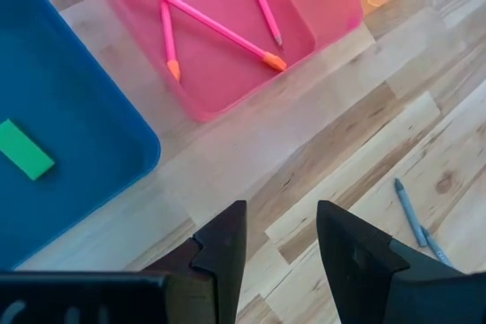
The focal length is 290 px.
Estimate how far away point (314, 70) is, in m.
0.32
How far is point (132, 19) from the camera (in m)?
0.26
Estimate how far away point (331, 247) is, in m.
0.09
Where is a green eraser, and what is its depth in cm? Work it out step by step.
Location: (20, 149)
Endpoints: (10, 159), (30, 138)
Size in the image = √((30 − 10)² + (159 − 138)²) = 29 px
Physical size ≈ 2.1 cm
Depth = focal length × physical size ÷ size in the image = 290 × 2.1 ÷ 29 = 21.0 cm
